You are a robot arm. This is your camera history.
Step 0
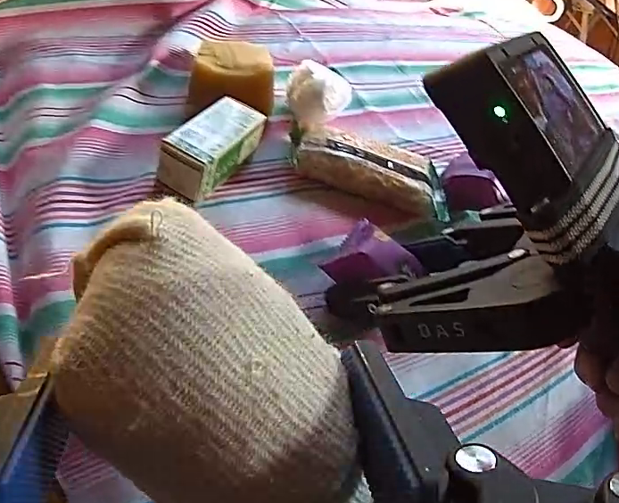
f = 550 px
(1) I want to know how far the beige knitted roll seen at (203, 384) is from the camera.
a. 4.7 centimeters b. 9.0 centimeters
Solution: b
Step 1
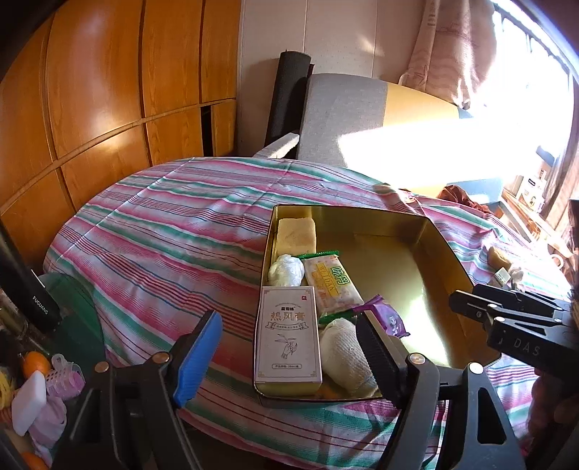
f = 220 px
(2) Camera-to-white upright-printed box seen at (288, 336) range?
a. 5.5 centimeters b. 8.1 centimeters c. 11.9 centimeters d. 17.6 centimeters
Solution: d
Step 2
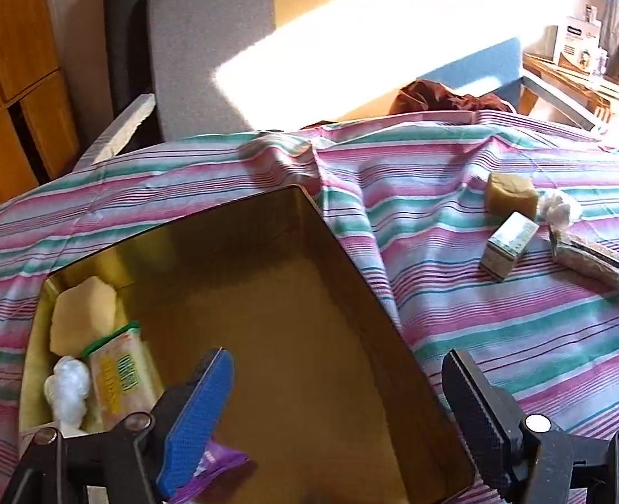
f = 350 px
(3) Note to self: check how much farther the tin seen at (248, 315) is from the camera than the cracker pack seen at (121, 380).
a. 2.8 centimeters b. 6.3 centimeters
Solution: b
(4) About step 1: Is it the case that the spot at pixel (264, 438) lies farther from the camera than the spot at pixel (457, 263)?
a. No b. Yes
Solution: a
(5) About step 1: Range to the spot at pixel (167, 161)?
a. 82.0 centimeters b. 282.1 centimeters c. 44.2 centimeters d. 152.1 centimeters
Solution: a
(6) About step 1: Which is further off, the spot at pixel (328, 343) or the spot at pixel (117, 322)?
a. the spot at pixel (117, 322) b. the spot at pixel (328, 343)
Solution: a
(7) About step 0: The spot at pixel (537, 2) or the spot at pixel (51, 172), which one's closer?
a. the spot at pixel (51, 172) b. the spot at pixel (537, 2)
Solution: a
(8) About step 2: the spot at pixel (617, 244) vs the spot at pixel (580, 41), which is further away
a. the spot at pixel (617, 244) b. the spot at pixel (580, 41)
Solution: b
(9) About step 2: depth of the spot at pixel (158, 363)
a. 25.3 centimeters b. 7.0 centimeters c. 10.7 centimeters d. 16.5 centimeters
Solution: a
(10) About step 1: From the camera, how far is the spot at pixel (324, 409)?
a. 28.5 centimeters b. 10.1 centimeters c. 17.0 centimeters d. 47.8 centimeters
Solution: c
